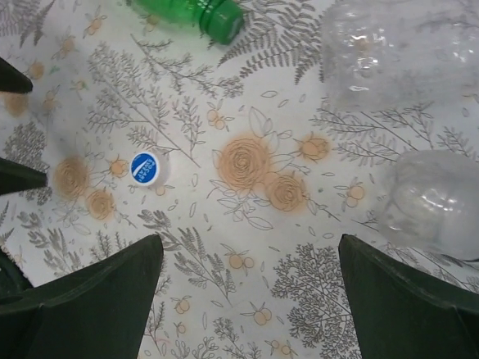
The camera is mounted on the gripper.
What about the green bottle at (219,18), within 10 inches of the jaw tips?
Yes.

